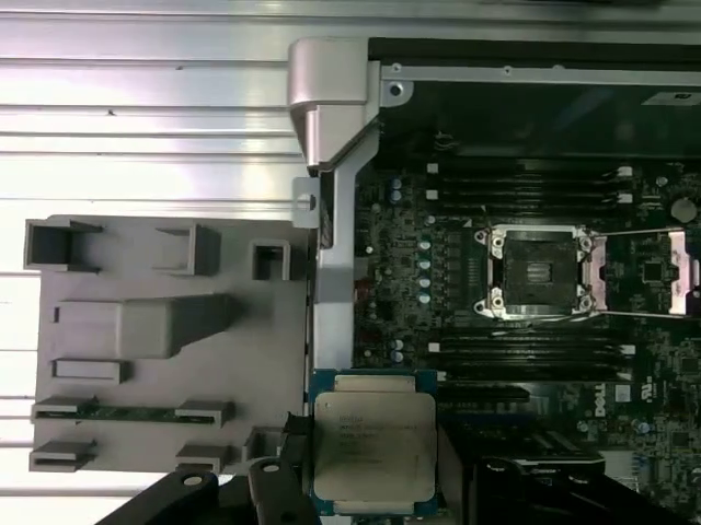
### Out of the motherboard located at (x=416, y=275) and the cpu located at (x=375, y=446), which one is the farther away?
the motherboard

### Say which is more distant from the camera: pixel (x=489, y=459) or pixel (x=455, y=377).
pixel (x=455, y=377)

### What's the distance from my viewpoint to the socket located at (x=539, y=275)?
34.0 cm

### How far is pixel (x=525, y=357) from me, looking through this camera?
33.9 cm

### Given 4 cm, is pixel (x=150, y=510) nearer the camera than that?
no

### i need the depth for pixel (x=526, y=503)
9.9 cm

